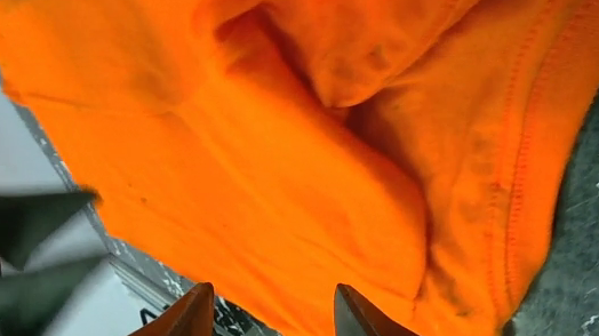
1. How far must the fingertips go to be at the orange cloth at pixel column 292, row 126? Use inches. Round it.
roughly 3 inches
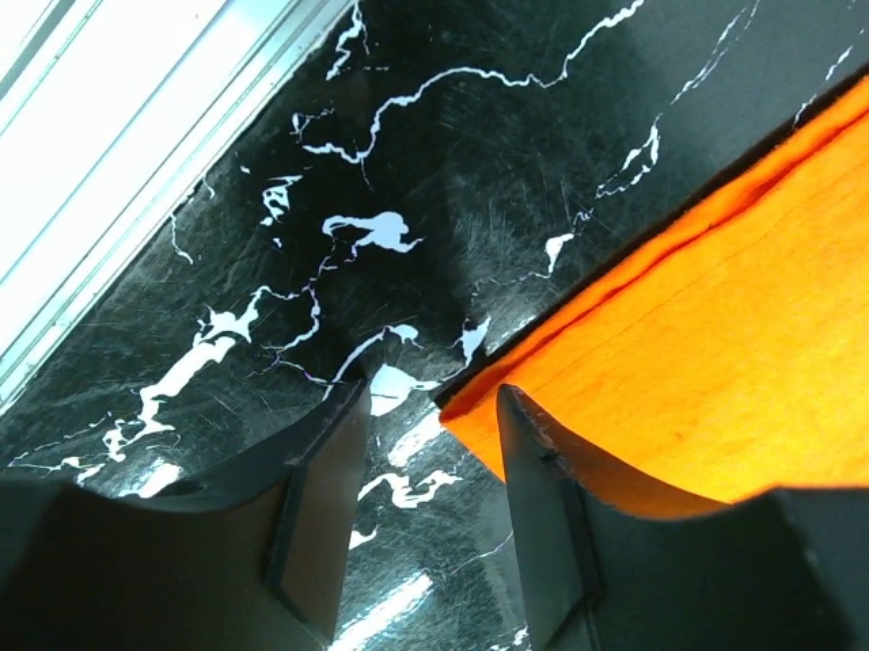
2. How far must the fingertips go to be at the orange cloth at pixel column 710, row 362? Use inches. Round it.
roughly 4 inches
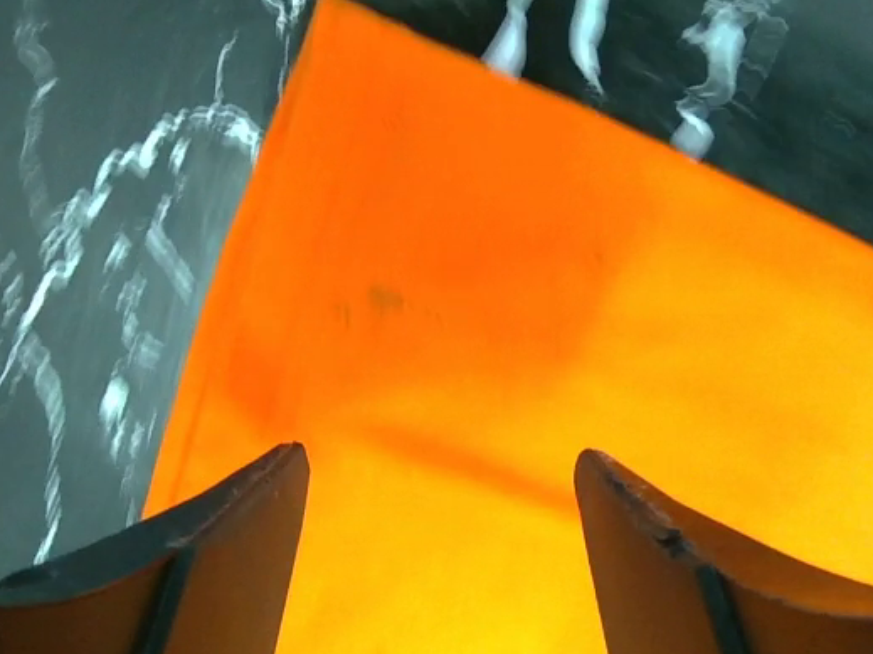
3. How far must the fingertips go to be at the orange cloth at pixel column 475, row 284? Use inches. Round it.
roughly 2 inches
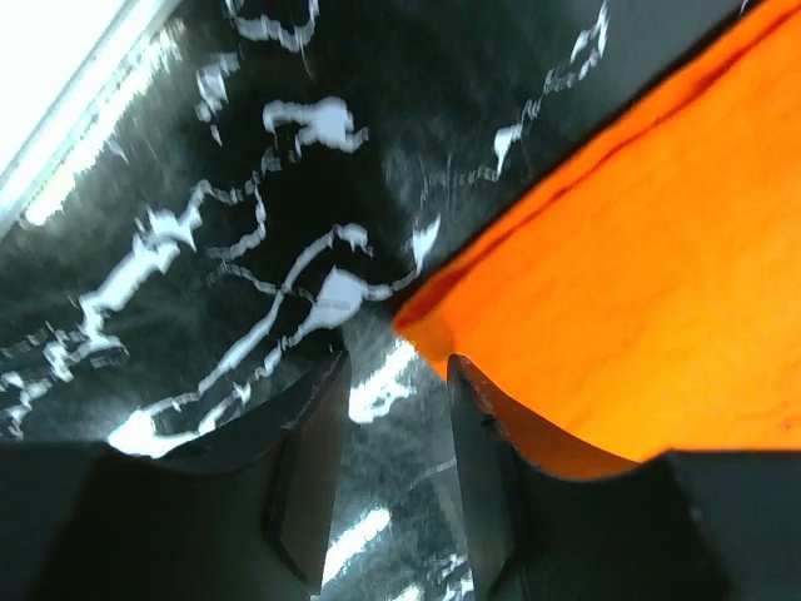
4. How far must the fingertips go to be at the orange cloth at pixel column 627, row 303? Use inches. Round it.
roughly 3 inches
